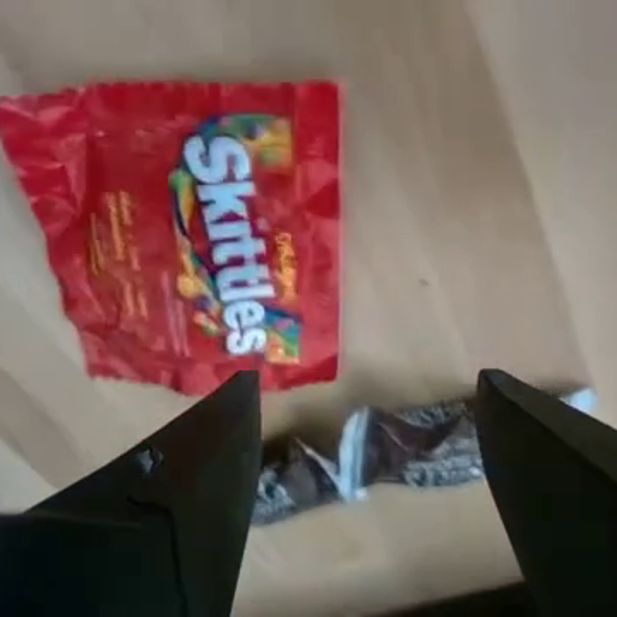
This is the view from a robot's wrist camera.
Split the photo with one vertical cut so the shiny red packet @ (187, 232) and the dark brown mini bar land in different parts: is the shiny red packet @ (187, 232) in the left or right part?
left
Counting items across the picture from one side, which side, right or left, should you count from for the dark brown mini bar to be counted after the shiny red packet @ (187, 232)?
left
